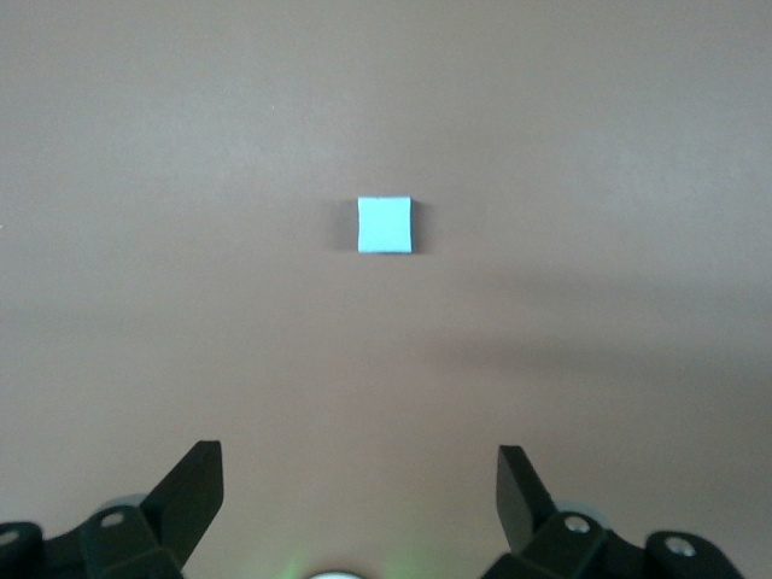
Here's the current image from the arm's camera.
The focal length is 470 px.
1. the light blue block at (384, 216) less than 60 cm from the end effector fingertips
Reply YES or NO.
YES.
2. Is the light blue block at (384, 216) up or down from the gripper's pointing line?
Up.
